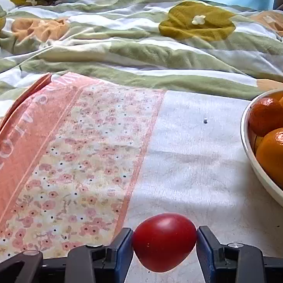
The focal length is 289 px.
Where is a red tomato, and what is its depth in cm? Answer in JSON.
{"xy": [164, 242], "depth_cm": 13.0}
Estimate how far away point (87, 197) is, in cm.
25.4
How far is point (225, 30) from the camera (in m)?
0.808
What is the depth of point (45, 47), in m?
0.842
